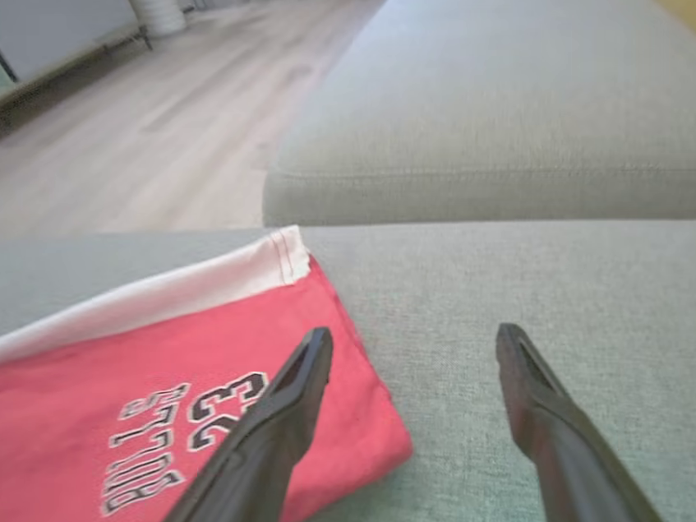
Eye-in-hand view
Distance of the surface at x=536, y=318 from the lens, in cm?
18.2
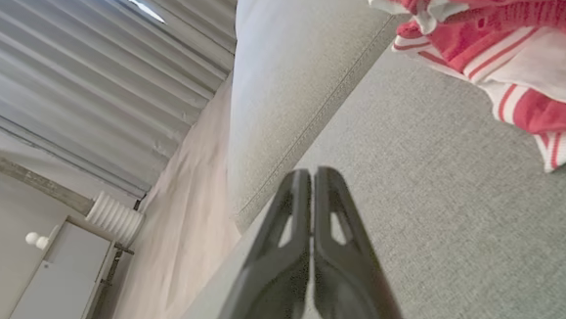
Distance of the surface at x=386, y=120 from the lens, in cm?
32.7
